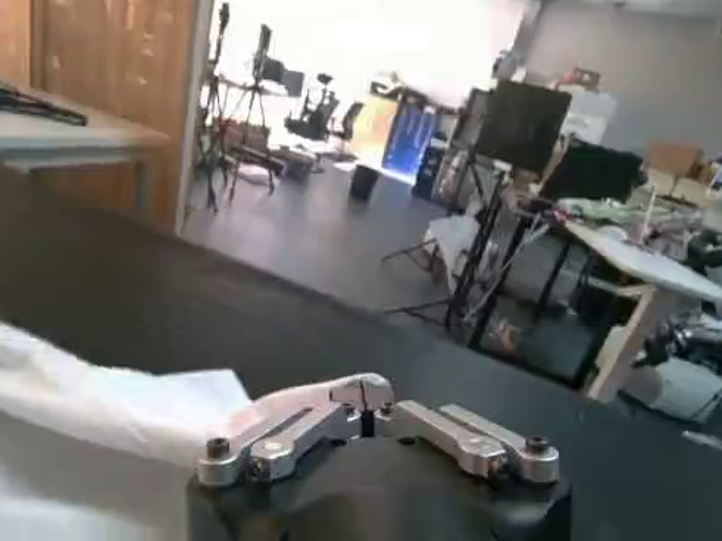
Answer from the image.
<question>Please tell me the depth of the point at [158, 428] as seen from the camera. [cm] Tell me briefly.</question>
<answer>Maybe 26 centimeters.</answer>
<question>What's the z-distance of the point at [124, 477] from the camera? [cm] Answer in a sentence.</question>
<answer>It's about 24 centimeters away.</answer>
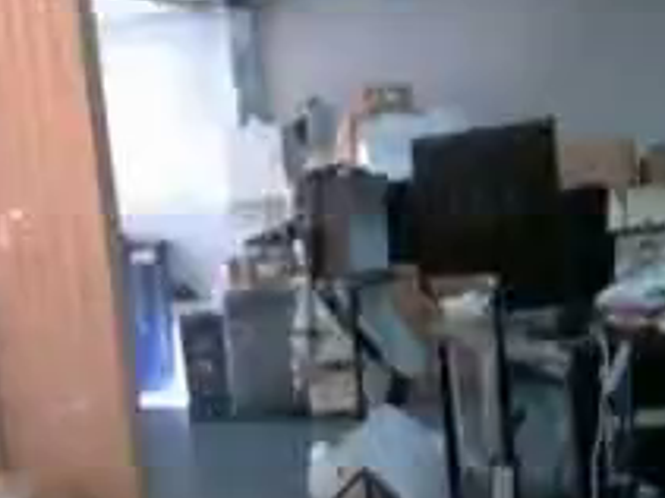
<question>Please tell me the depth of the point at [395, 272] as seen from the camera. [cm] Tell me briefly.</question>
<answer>Maybe 330 centimeters.</answer>
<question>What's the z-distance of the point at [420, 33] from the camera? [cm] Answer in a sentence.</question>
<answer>It's about 740 centimeters away.</answer>
